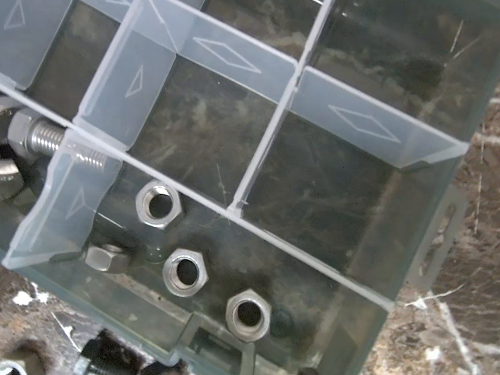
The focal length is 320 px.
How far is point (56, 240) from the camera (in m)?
0.15
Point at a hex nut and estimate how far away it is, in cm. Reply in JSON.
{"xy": [185, 275], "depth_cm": 18.1}
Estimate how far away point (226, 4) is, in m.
0.19
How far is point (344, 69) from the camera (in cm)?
18.2
